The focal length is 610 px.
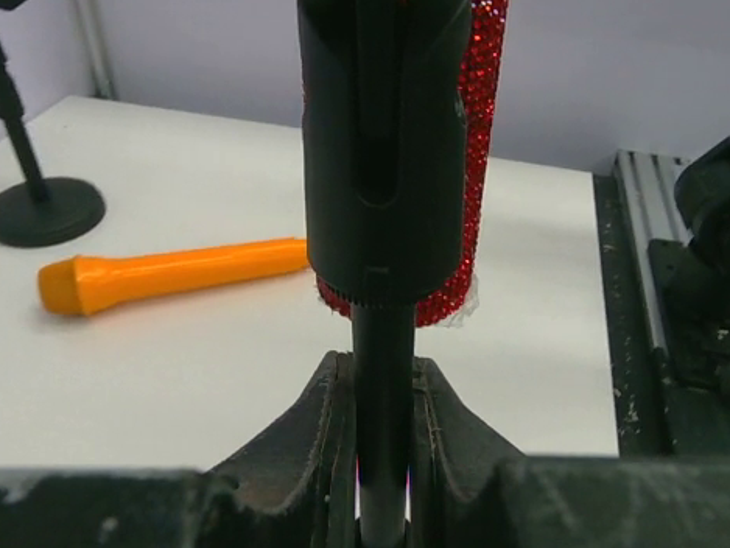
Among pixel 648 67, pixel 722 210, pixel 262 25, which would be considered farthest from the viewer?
pixel 262 25

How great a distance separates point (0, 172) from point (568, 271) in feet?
2.017

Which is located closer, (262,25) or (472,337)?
(472,337)

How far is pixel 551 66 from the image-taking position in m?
0.743

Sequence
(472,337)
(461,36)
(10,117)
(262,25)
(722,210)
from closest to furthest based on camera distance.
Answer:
1. (461,36)
2. (722,210)
3. (472,337)
4. (10,117)
5. (262,25)

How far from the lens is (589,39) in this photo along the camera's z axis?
0.716 m

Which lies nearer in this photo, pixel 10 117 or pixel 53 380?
pixel 53 380

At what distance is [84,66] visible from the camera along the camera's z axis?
868 mm

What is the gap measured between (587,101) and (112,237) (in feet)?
1.886

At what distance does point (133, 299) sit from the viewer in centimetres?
51.8

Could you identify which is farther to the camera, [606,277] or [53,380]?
[606,277]

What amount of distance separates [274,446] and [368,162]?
0.042 m

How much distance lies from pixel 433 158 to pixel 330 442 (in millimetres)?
44

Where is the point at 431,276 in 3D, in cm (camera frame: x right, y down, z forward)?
(1.1, 0.0, 9.5)

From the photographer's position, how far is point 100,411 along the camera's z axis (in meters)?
0.440

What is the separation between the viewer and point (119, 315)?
0.517 metres

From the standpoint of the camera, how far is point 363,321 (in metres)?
0.104

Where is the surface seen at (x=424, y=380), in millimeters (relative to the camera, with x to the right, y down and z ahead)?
(12, 21, 120)

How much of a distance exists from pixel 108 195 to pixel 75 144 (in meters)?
0.133

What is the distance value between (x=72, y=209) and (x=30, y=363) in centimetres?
19.4

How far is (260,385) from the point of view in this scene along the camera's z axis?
46.2cm

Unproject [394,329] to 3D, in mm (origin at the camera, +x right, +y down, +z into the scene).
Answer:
(5, 9, 104)

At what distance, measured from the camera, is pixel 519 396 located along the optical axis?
0.462 metres
